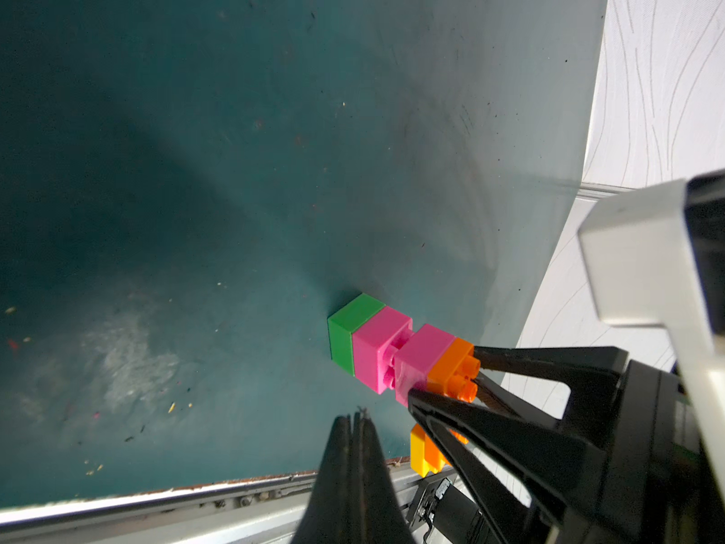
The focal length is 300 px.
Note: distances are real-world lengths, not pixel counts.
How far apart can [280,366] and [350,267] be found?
0.207 ft

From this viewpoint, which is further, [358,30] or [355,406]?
[355,406]

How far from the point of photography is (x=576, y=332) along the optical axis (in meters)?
0.747

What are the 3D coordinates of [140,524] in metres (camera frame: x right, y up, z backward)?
(-0.090, -0.095, -0.123)

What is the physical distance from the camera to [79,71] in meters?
0.073

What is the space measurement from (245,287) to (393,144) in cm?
11.3

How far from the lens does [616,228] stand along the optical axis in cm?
7.3

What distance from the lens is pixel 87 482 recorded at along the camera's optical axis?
0.103 meters

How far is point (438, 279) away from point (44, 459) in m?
0.256

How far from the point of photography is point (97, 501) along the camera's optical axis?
108mm

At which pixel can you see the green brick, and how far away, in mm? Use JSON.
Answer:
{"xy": [350, 324], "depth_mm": 171}

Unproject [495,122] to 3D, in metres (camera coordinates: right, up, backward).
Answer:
(0.122, 0.129, -0.278)

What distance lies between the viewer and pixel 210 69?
0.095 m

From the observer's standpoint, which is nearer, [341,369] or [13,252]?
[13,252]

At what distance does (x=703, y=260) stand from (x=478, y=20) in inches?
8.49

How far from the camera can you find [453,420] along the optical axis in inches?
5.42

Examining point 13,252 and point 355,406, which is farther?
point 355,406

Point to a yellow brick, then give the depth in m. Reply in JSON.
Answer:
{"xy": [419, 453], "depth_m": 0.170}

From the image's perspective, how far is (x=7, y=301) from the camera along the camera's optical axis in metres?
0.076
